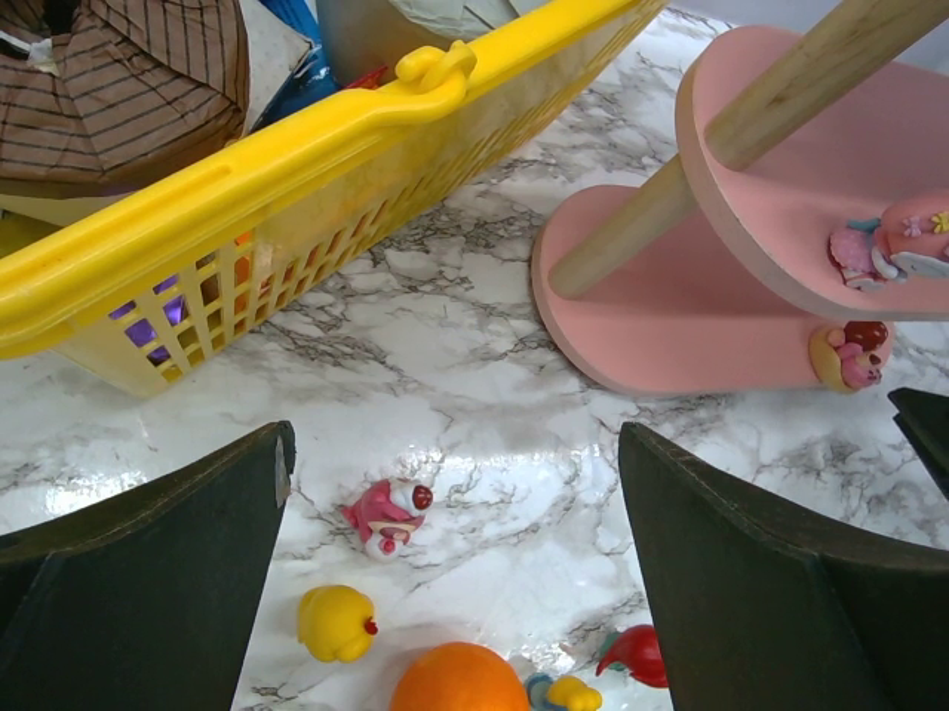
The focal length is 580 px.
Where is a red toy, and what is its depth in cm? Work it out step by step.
Position in the image: (633, 648)
Opposite edges: (632, 676), (643, 625)
Apparent size = √((643 − 632)² + (676 − 625)²) = 52 px
Real size ≈ 3.1 cm
Depth = focal length × real size / apparent size = 580 × 3.1 / 52 = 34.6 cm
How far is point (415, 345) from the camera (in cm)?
40.8
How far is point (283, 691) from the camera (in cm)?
32.1
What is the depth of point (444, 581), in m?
0.37
